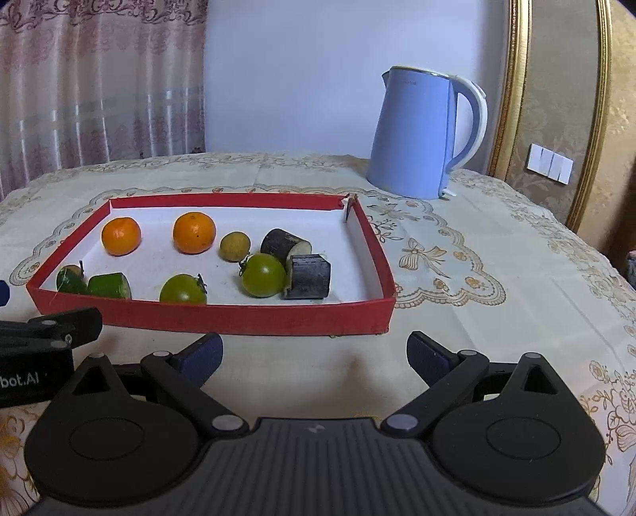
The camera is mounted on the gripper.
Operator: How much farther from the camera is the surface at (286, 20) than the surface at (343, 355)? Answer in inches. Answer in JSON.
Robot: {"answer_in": 26.5}
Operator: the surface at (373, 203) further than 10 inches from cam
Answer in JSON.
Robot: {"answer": true}
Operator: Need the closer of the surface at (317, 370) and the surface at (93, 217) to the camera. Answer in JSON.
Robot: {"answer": "surface at (317, 370)"}
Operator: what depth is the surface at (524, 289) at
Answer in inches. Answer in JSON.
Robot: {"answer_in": 11.0}
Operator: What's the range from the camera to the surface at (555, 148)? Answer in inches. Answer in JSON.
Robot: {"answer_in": 26.2}
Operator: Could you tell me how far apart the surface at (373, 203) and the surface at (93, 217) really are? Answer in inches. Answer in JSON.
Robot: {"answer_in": 15.2}
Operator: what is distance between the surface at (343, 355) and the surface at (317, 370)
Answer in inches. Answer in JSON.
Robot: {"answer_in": 0.9}
